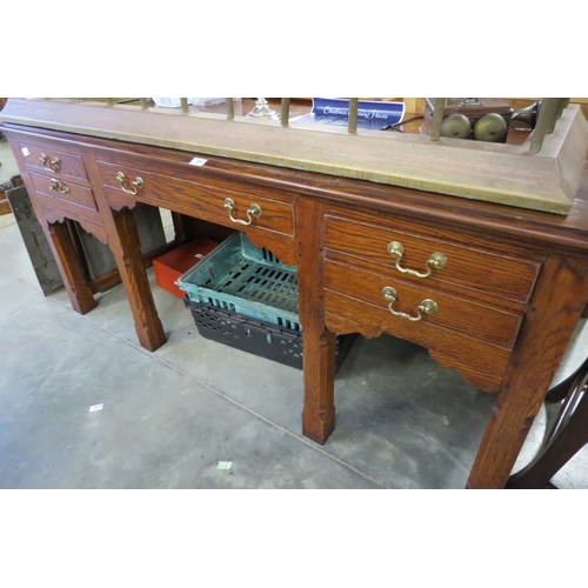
How far from the camera would you say the drawer front located at [422, 252] is? [m] Answer: Maybe 1.06 m.
Report the depth value at the table leg located at [315, 325]. [m] Answer: Close to 1.30 m.
Is it more than 2 m from the camera to the black plastic crate located at [258, 335]? (Y/N) Answer: N
How far away from the viewer does the brass drawer pull located at [431, 262] sit? [m] Answer: Looks like 1.05 m.
For my depth test, please say which of the green plastic crate located at [246, 282] and pixel [369, 419] is the farther object. Answer: The green plastic crate located at [246, 282], I'd say.
